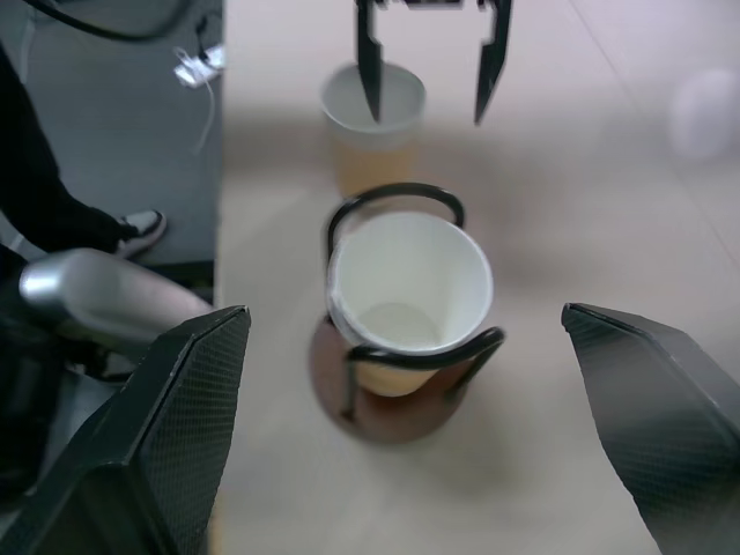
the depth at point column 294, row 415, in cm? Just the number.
28

